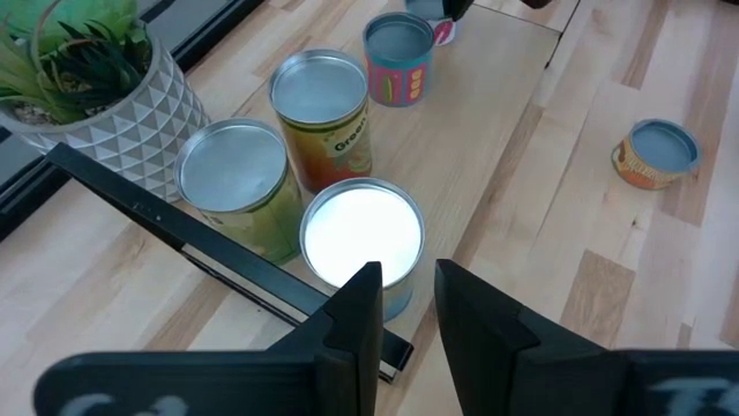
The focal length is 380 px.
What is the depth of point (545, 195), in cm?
37.5
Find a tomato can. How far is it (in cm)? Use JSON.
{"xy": [655, 156], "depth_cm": 36.2}
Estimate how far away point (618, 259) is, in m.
0.34
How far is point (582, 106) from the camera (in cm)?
42.6
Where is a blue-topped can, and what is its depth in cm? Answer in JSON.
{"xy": [398, 34], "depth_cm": 34.4}
